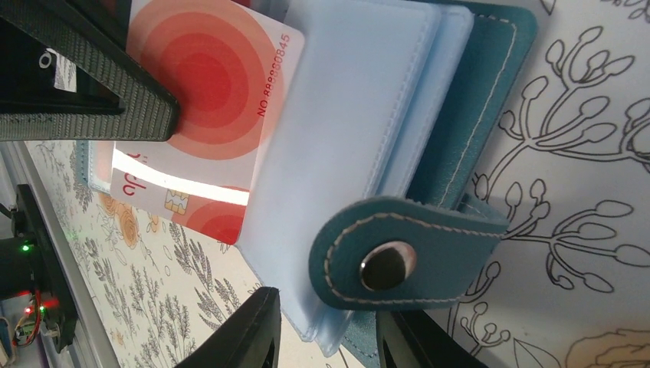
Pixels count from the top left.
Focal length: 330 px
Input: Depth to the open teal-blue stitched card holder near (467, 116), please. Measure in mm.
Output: Depth: 75 mm.
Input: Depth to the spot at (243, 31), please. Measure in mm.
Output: Depth: 100 mm.
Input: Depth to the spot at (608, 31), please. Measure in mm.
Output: Depth: 63 mm.
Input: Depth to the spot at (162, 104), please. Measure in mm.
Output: Depth: 107 mm.
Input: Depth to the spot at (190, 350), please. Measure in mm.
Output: Depth: 182 mm.
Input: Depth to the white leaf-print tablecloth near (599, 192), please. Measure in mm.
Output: Depth: 66 mm.
